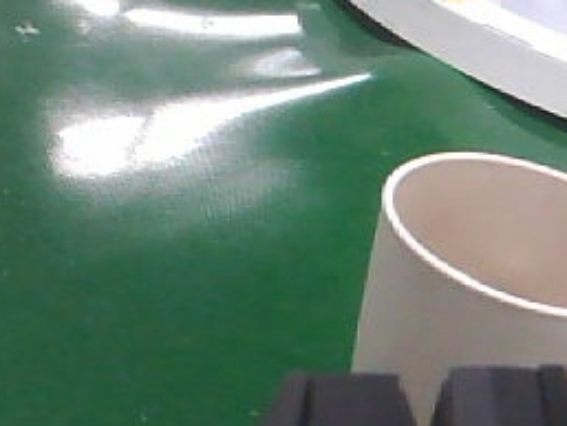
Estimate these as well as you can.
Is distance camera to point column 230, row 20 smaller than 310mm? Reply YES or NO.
NO.
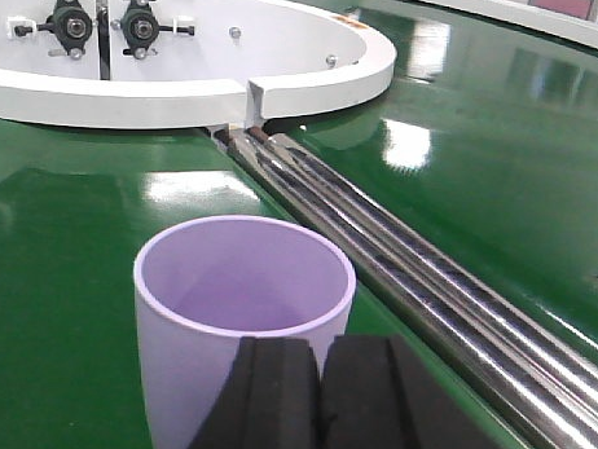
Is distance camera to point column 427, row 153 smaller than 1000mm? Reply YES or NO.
YES.
